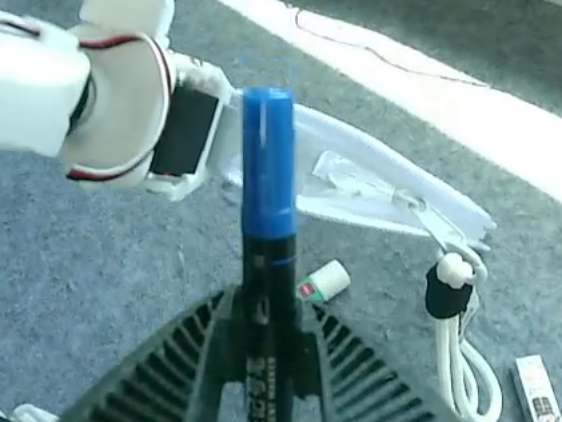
From this vantage point, how far off is the point at (223,331)? [centimeters]
Answer:
11.7
From this vantage point, how far off is the point at (327,323)? [centimeters]
Answer:
12.0
From this vantage point, how far off is the point at (531,362)? [centimeters]
Answer:
34.9
From this vantage point, how far off is the point at (142,247)? [centimeters]
Answer:
45.2
From this vantage point, how far off is the point at (116,294)? [centimeters]
Answer:
43.4
From this vantage point, how far off is the point at (106,346)? [centimeters]
Answer:
41.4
